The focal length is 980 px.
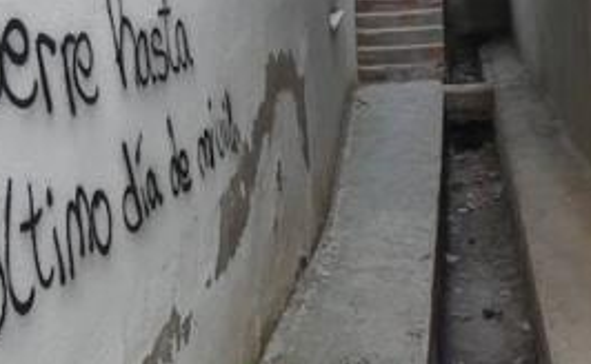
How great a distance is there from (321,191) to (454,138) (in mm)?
4876

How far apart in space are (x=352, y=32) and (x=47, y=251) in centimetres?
924

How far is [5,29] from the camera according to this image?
2.47 m

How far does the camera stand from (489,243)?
28.2 ft

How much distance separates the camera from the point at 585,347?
499 cm

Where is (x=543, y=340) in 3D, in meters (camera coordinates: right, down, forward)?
(1.41, 0.91, 5.56)

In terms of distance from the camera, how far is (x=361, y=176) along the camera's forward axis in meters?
8.48

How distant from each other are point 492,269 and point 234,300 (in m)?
3.98

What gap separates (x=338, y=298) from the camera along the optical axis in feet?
19.6

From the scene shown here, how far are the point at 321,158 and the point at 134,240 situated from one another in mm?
4340

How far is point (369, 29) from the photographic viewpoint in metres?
12.4

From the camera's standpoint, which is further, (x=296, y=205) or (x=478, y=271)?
(x=478, y=271)

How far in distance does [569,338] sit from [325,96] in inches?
141

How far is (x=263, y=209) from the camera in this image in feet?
16.8

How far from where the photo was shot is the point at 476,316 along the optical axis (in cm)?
714

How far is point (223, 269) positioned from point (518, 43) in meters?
11.1

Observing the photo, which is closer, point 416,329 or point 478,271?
point 416,329

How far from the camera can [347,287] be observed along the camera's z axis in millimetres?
6166

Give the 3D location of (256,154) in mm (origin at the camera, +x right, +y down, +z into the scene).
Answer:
(-192, -143, 5043)

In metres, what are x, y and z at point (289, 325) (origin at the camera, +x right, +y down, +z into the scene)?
(-0.02, 0.79, 5.56)
